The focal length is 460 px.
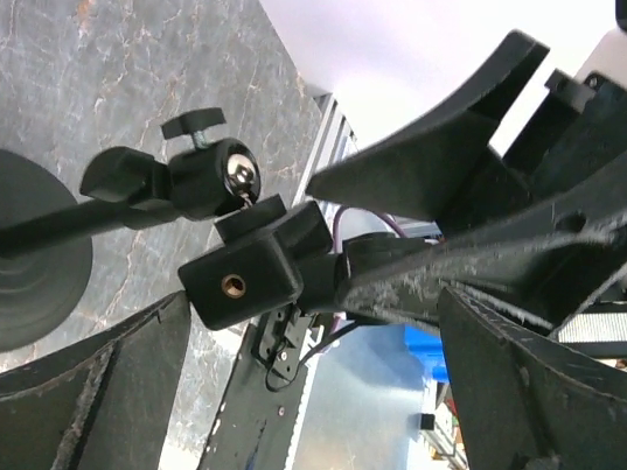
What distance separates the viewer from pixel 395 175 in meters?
0.218

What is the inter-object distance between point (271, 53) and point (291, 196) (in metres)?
0.172

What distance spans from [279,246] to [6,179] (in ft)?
0.630

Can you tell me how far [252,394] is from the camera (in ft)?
1.403

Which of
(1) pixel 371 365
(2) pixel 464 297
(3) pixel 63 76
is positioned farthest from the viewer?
(1) pixel 371 365

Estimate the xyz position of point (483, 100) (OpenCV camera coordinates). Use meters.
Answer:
(0.076, -0.060, 0.203)

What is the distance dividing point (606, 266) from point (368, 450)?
0.544m

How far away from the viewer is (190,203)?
16.4 centimetres

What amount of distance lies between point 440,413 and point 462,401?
2.912 feet

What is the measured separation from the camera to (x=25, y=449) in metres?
0.066

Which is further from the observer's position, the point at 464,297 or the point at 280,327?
the point at 280,327

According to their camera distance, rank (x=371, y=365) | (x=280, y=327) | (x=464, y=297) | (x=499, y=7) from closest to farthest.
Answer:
1. (x=464, y=297)
2. (x=280, y=327)
3. (x=499, y=7)
4. (x=371, y=365)

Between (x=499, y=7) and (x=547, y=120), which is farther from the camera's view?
(x=499, y=7)

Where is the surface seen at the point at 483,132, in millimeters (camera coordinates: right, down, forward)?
(80, -48, 213)

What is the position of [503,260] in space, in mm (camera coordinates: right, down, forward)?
(68, 9, 163)

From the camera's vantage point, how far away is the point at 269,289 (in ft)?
0.480

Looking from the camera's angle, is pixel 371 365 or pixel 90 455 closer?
pixel 90 455

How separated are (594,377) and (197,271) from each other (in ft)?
0.362

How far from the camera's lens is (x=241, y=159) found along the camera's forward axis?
16.9cm

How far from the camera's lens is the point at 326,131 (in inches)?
25.31

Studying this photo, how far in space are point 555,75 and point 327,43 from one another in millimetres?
457

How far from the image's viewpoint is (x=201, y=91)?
42.5 centimetres

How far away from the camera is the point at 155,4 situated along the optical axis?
15.31 inches
